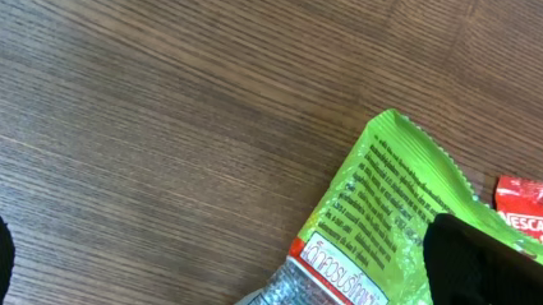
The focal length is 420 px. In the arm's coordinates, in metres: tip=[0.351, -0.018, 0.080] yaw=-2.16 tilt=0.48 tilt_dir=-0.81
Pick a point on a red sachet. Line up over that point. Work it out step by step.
Red sachet: at (528, 199)
Spot straight below the gripper: (195, 168)
Error right in the image ≈ 0.166 m
Error up in the image ≈ -0.016 m
Image right, in the arm's axes = (cos(yaw), sin(yaw)) = (cos(-2.16), sin(-2.16)) = (-0.556, -0.831)
Image up, in the arm's axes = (-sin(yaw), cos(yaw)) = (0.831, -0.556)
Move = error right * image right + error up * image up = 0.166 * (-0.556, -0.831) + (-0.016) * (0.831, -0.556) = (-0.106, -0.129) m
Target = tip + move = (0.351, -0.018) + (-0.106, -0.129) = (0.245, -0.147) m
Length of the move = sqrt((-0.106)^2 + (-0.129)^2) = 0.167 m
Already lined up (within 0.02 m)? 0.167 >= 0.02, so no
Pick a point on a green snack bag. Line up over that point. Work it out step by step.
Green snack bag: at (351, 276)
Spot straight below the gripper: (195, 168)
Error right in the image ≈ 0.062 m
Error up in the image ≈ -0.039 m
Image right, in the arm's axes = (cos(yaw), sin(yaw)) = (cos(-2.16), sin(-2.16)) = (-0.556, -0.831)
Image up, in the arm's axes = (-sin(yaw), cos(yaw)) = (0.831, -0.556)
Move = error right * image right + error up * image up = 0.062 * (-0.556, -0.831) + (-0.039) * (0.831, -0.556) = (-0.067, -0.030) m
Target = tip + move = (0.351, -0.018) + (-0.067, -0.030) = (0.284, -0.048) m
Length of the move = sqrt((-0.067)^2 + (-0.030)^2) = 0.073 m
Already lined up (within 0.02 m)? 0.073 >= 0.02, so no
